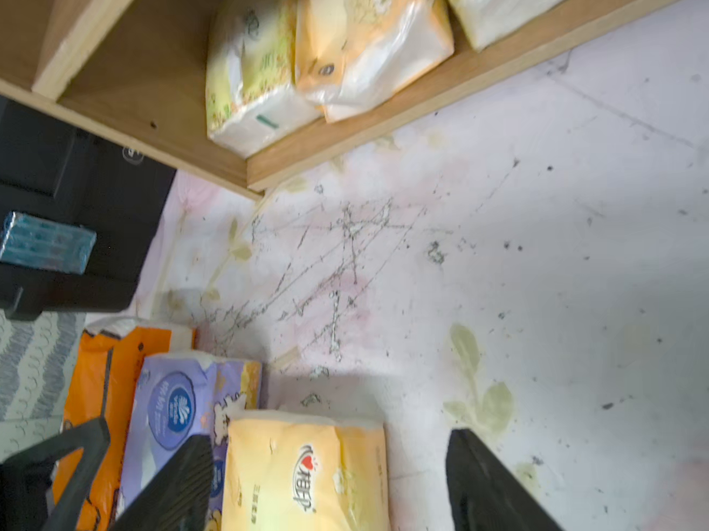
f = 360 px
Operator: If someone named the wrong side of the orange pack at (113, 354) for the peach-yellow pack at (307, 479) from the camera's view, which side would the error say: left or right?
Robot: left
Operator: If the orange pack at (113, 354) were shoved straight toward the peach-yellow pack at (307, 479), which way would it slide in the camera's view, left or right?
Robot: right
